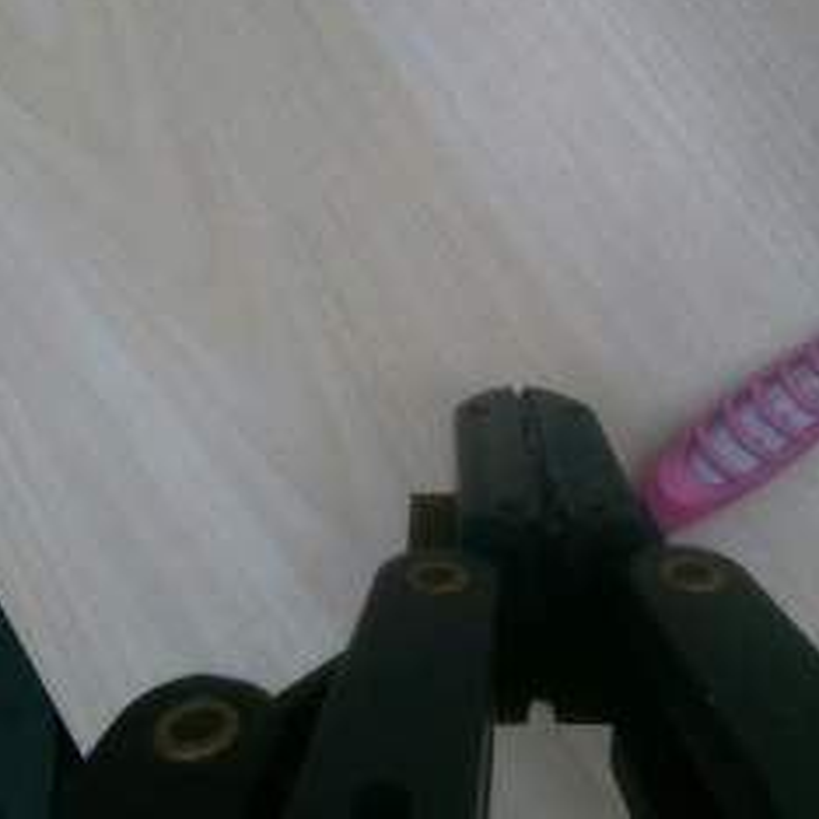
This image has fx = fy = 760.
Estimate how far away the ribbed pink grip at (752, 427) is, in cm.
10.5
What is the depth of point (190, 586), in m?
0.131
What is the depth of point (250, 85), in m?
0.134
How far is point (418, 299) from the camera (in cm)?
12.7
